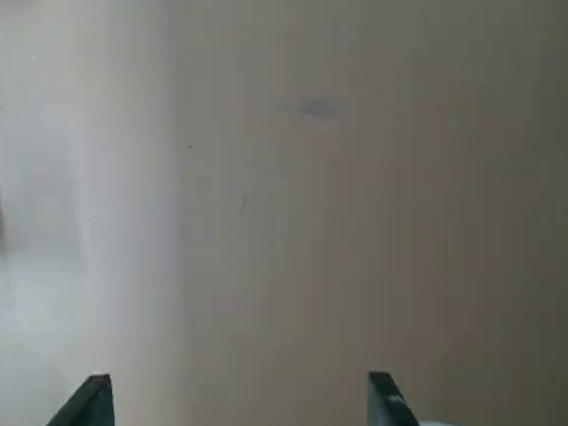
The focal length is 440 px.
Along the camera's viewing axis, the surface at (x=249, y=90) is 540 mm out.
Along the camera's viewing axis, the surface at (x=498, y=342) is 611 mm out.
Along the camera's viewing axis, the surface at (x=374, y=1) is 529 mm out.
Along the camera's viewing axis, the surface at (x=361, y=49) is 537 mm out.
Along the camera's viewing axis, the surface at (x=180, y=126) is 545 mm out.
